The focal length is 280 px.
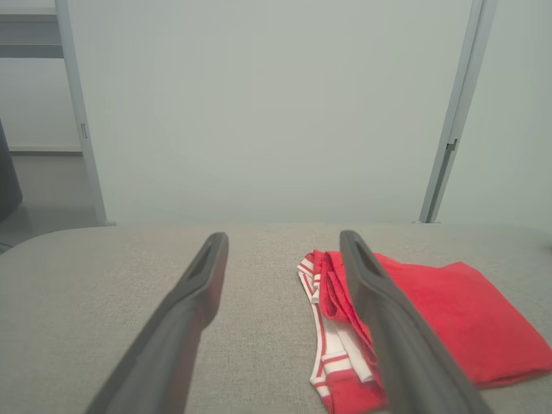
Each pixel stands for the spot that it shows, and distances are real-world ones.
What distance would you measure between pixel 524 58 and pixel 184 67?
918 mm

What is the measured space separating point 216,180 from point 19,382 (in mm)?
621

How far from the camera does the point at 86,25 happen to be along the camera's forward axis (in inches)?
25.79

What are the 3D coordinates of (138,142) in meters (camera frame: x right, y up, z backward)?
(-0.358, 0.168, -0.752)

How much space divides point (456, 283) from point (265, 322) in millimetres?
215

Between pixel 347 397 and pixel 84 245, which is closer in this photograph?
pixel 347 397

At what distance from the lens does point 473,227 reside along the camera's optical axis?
1.833 feet

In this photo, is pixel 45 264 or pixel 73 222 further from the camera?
pixel 73 222

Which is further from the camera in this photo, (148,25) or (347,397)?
(148,25)

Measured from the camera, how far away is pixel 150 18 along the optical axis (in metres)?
0.660

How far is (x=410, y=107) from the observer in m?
0.776

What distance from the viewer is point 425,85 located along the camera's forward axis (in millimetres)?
758

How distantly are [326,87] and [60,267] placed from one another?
2.238 ft

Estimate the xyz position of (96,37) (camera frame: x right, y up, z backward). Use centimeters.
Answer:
(-41.5, 39.2, -66.6)

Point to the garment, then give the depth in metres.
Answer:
(462, 315), 0.252 metres

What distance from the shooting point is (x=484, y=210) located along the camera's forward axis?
2.988 feet

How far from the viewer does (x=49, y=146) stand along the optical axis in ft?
8.611

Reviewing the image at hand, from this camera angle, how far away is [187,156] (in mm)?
774
